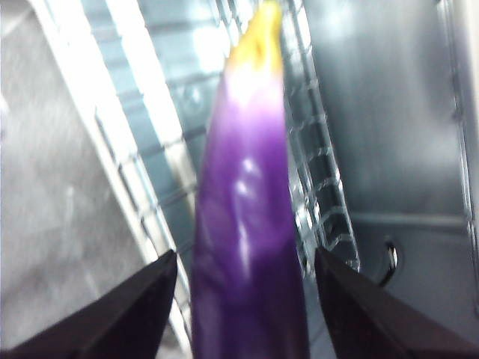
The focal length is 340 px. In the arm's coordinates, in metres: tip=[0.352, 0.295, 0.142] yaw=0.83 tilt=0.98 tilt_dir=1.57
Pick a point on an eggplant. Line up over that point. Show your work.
Eggplant: pixel (247, 224)
Spot straight below the gripper: (97, 256)
Offset right in the image: about -0.021 m (measured parallel to the ground, though from here the point appears right of the landing spot)
Offset up in the image: about 0.010 m
Image right, in the arm's axes = (cos(yaw), sin(yaw)) = (cos(0.83), sin(0.83)) = (0.675, 0.738)
Image up, in the arm's axes = (-sin(yaw), cos(yaw)) = (-0.738, 0.675)
Move = offset right * image right + offset up * image up = -0.021 * (0.675, 0.738) + 0.010 * (-0.738, 0.675) = (-0.022, -0.009) m
New position = tip + move = (0.352, 0.295) + (-0.022, -0.009) = (0.330, 0.286) m
Distance to move = sqrt((-0.022)^2 + (-0.009)^2) = 0.024 m
Lined up already (within 0.02 m)? 0.024 >= 0.02, so no
